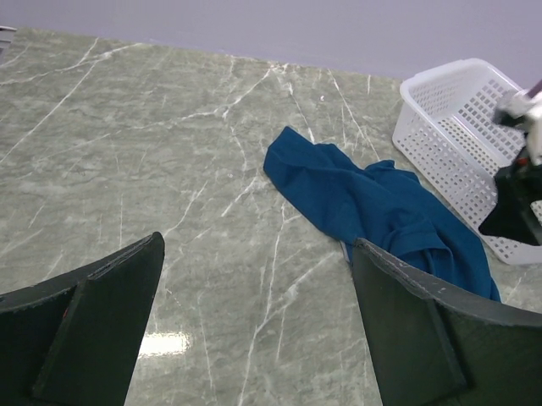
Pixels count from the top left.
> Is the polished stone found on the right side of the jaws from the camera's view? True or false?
False.
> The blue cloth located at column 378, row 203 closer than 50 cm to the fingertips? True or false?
True.
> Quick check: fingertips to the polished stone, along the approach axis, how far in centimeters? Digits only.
27.8
